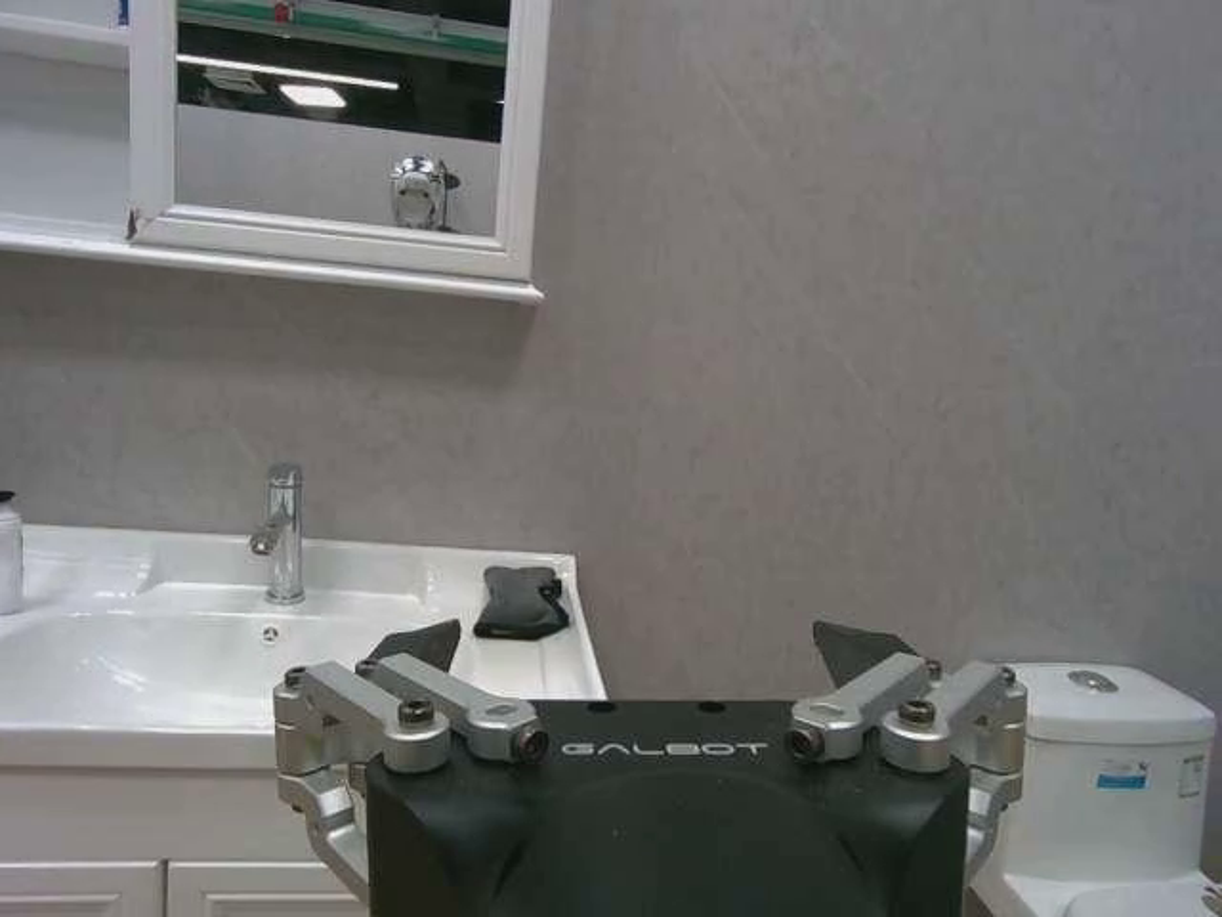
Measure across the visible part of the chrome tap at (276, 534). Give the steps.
Physical size ~ 19.3 cm
Edges: (274, 465), (278, 602)
Apparent size = sqrt((278 - 274)**2 + (602 - 465)**2) = 137 px
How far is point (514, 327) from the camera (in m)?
1.078
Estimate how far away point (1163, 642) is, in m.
1.293
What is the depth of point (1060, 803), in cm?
114.3
